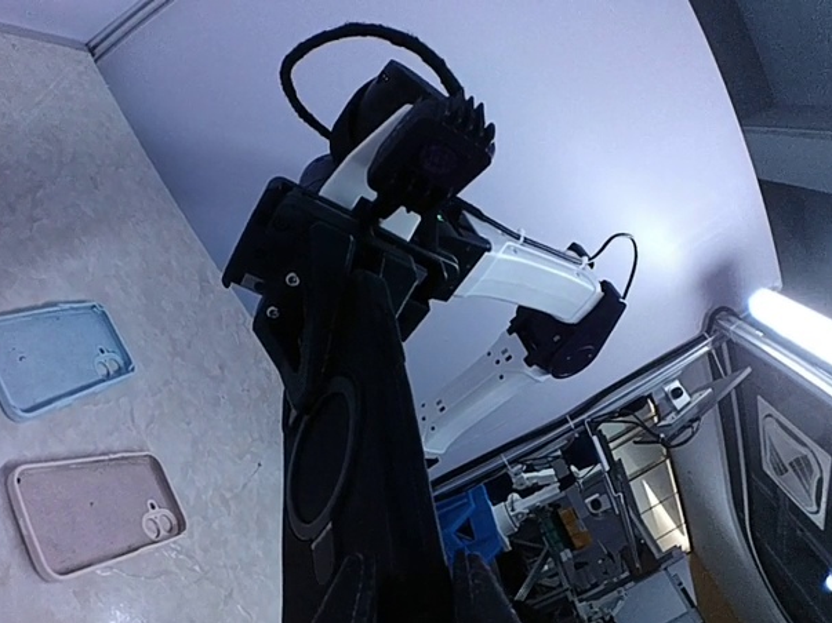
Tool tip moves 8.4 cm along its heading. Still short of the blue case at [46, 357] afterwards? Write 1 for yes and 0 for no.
1
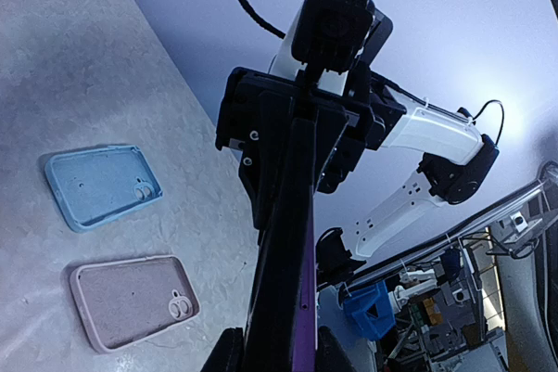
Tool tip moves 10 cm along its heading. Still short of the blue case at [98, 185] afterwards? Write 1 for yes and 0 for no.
1
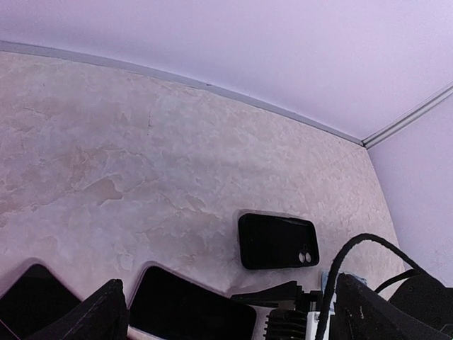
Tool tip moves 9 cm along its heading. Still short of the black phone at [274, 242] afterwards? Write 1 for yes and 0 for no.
1
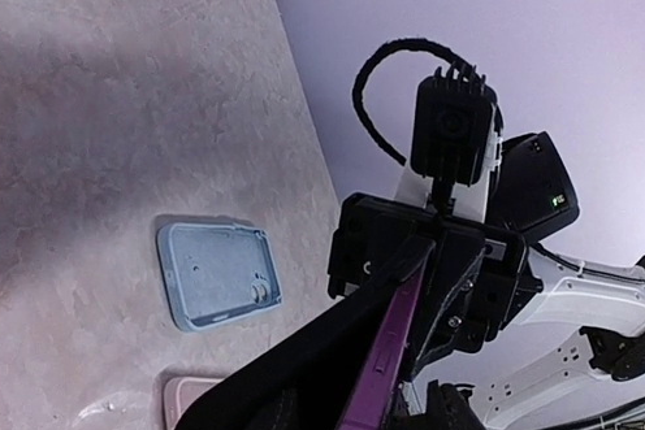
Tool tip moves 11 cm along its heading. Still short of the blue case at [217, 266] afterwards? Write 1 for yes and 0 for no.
1
